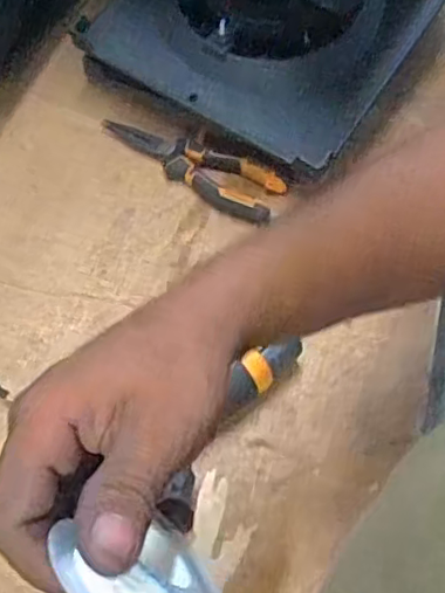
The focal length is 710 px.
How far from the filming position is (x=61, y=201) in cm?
70.2

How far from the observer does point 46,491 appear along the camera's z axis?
0.259 metres

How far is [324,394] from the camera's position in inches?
23.92

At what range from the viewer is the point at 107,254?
66.7cm

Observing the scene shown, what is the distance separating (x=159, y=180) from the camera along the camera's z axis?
2.289ft

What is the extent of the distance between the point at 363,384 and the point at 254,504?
130mm

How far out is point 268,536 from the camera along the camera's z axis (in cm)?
56.0

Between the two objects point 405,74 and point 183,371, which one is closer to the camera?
point 183,371

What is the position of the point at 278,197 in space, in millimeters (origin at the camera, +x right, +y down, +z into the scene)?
(53, -97, 672)

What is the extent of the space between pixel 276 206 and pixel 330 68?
0.138m

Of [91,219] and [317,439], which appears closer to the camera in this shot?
[317,439]

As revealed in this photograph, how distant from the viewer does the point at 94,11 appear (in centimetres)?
66.8

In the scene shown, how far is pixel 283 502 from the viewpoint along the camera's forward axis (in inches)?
22.55

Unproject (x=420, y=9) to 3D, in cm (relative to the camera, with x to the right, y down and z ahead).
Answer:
(18.8, -27.0, 63.3)

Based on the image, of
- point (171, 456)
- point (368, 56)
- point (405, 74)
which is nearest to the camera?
point (171, 456)

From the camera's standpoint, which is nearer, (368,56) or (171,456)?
(171,456)

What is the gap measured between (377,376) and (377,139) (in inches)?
9.56

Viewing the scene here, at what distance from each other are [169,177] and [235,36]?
0.508 feet

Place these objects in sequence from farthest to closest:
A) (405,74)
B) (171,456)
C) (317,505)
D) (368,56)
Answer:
1. (405,74)
2. (368,56)
3. (317,505)
4. (171,456)

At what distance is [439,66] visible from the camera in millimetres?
749

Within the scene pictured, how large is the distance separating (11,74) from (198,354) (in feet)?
1.796

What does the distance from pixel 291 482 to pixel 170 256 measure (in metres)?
0.221

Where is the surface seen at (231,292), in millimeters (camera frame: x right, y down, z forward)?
(3, -3, 306)
